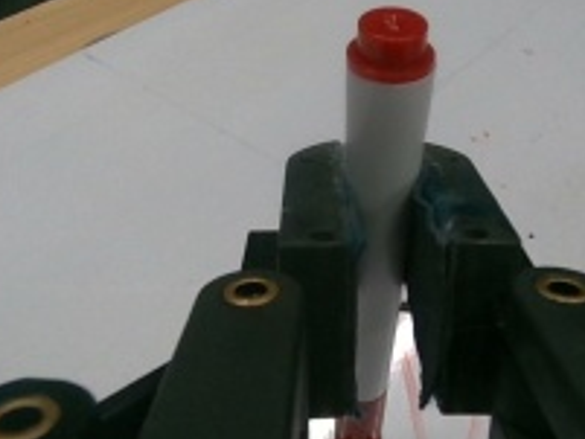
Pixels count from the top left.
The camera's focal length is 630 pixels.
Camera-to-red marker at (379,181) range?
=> 3.7 in
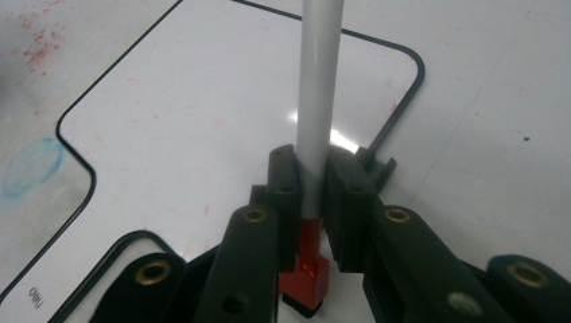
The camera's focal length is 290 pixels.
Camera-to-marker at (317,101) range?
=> 3.4 in
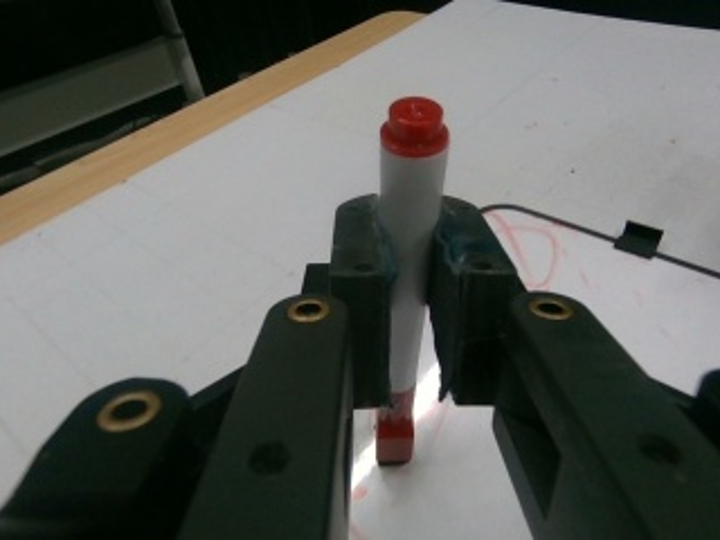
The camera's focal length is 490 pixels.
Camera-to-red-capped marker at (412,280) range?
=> 4.0 in
